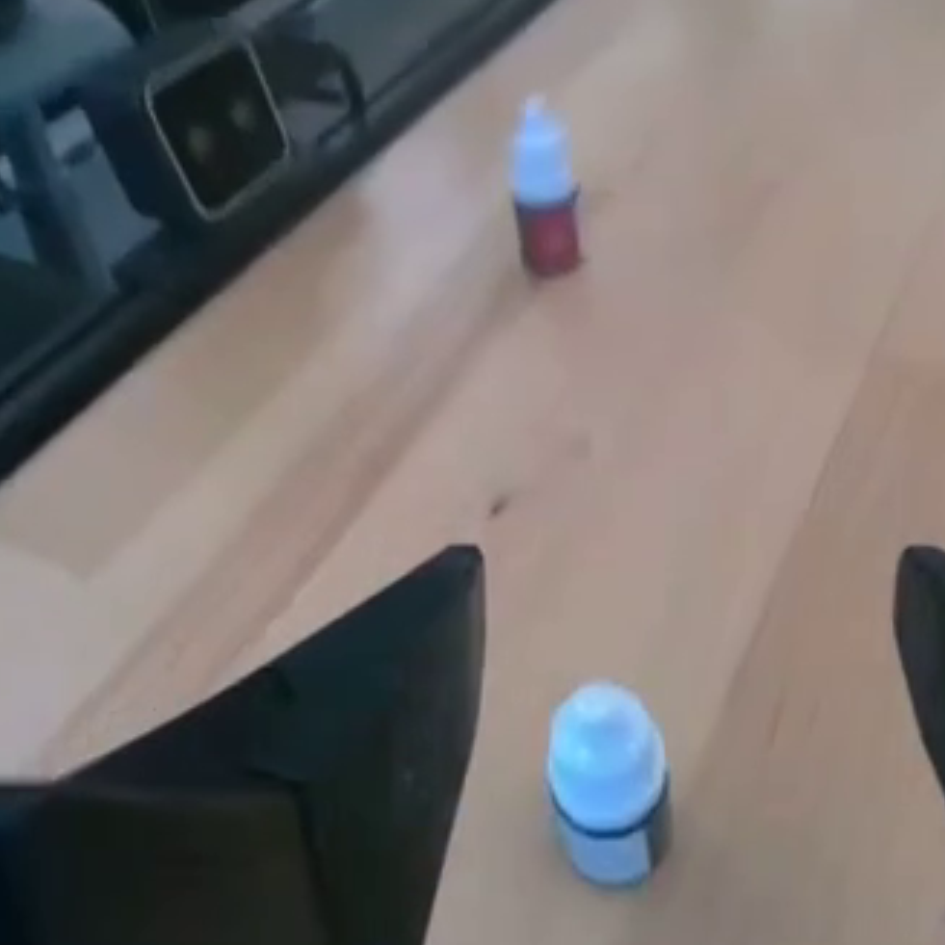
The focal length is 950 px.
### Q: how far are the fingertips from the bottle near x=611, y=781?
1.5 in

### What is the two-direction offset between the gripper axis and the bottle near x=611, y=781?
0.4 in left / 1.3 in down

